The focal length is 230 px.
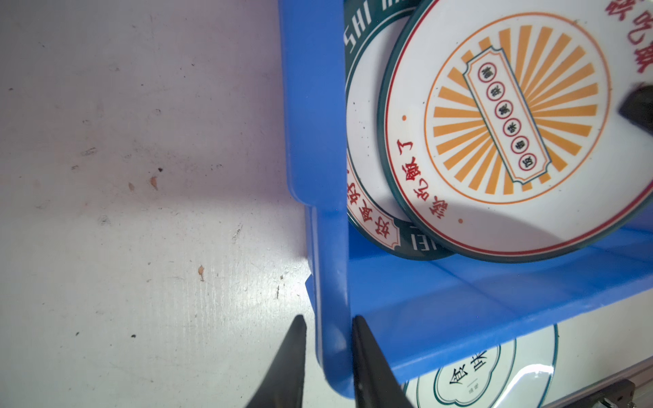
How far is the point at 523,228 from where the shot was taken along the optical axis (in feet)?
0.559

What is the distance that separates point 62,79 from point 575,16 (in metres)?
0.314

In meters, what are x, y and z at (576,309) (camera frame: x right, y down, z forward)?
(0.147, 0.060, 0.134)

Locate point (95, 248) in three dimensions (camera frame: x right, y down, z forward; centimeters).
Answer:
(-14.2, 2.8, 14.0)

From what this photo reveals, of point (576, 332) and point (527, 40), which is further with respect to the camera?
point (576, 332)

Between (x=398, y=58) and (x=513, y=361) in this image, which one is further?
(x=513, y=361)

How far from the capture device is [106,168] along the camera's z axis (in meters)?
0.136

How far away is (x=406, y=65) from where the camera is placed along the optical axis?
154 millimetres

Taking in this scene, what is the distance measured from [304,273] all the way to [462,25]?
19.7cm

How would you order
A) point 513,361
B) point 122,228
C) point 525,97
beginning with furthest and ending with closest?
point 513,361, point 525,97, point 122,228

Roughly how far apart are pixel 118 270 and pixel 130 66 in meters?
0.117

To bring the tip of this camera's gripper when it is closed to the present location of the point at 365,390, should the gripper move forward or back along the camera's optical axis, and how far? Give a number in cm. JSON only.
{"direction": "back", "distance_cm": 2.7}

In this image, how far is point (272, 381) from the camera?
62 millimetres

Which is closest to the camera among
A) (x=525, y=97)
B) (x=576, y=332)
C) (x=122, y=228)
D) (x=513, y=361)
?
(x=122, y=228)

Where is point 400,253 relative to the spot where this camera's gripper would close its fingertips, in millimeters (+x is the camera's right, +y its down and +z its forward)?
(54, -14, 73)

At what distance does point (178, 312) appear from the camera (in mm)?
159

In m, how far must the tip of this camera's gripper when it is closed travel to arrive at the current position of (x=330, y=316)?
0.013

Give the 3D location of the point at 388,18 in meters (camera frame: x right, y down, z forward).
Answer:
(0.040, -0.113, 0.151)

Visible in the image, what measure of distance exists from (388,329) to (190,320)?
0.452ft

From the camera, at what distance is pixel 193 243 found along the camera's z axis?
0.511 ft

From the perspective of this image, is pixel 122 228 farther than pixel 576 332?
No

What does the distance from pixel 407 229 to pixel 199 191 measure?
0.494 feet

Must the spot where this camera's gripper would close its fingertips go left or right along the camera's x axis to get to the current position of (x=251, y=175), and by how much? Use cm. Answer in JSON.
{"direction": "left", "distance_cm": 5.4}

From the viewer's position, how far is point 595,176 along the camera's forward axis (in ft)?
0.541

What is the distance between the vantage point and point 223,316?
16.8 centimetres

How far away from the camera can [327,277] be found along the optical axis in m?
0.083

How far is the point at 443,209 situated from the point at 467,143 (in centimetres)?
4.8
